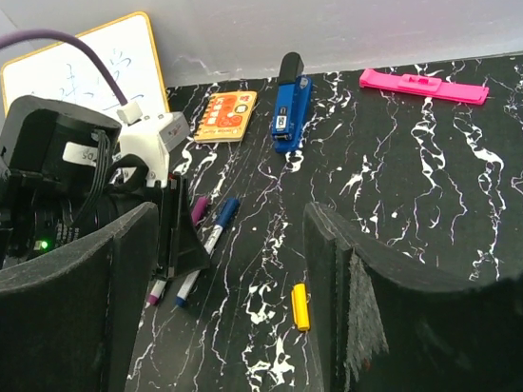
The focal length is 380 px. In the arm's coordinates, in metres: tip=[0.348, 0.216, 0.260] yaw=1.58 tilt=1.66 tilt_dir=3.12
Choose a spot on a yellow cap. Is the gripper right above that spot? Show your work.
Yellow cap: at (300, 306)
Where the gripper would land: (337, 376)
Error right in the picture ≈ -0.022 m
Error up in the picture ≈ 0.059 m
Picture right, in the arm's axes = (cos(yaw), sin(yaw)) = (cos(1.58), sin(1.58)) = (-0.009, 1.000)
Picture up, in the arm's axes = (-sin(yaw), cos(yaw)) = (-1.000, -0.009)
Move = error right × picture right + error up × picture up = -0.022 × (-0.009, 1.000) + 0.059 × (-1.000, -0.009) = (-0.059, -0.023) m
New position = tip + move = (0.348, 0.216) + (-0.059, -0.023) = (0.289, 0.193) m
Distance to move = √((-0.059)² + (-0.023)²) = 0.063 m
Lined up (within 0.02 m)? 0.063 ≥ 0.02, so no
